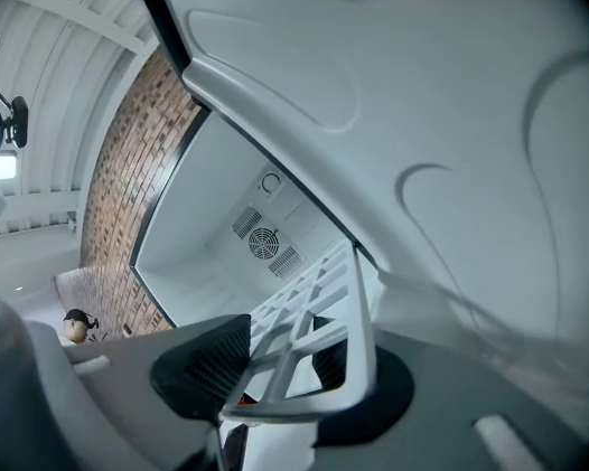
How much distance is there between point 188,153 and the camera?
20.6 cm

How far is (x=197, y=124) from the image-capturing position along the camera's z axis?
19.0 cm

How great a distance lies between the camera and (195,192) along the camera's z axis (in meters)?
0.28

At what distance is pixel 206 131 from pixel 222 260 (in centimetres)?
36.3

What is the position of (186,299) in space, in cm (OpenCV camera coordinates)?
(-25.0, 15.0, 33.8)

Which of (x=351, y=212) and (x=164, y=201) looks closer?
(x=351, y=212)

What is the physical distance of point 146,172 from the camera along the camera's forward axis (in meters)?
0.65

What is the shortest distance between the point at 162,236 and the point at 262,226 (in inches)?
9.13

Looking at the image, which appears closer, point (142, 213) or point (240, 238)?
point (240, 238)

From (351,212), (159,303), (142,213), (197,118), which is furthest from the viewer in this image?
(142,213)

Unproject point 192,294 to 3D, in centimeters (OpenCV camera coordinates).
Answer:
(-24.6, 14.5, 35.7)

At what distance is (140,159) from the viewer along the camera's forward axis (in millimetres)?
646

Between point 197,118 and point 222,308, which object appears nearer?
point 197,118

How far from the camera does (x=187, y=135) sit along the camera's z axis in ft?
0.65

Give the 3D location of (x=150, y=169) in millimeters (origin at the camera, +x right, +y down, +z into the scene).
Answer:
(-705, -328, 641)

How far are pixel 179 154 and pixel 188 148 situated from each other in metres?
0.02

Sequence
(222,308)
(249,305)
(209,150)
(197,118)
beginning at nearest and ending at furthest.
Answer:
(197,118), (209,150), (222,308), (249,305)

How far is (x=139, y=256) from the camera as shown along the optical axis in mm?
277

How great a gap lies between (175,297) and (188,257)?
130mm

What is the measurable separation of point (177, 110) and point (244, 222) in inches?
27.08

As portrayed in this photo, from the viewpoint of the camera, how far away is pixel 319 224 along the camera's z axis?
1.293 ft

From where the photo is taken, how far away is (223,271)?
0.47 m

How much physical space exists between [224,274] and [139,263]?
0.766 feet
